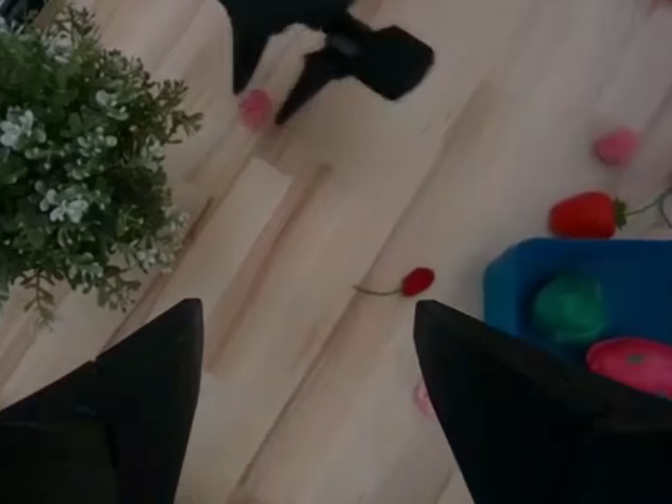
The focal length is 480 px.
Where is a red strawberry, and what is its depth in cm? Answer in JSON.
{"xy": [586, 217], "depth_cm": 36.8}
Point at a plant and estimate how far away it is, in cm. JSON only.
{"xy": [6, 134], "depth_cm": 21.8}
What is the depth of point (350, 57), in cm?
29.8
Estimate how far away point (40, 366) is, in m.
0.409
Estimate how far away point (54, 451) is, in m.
0.046
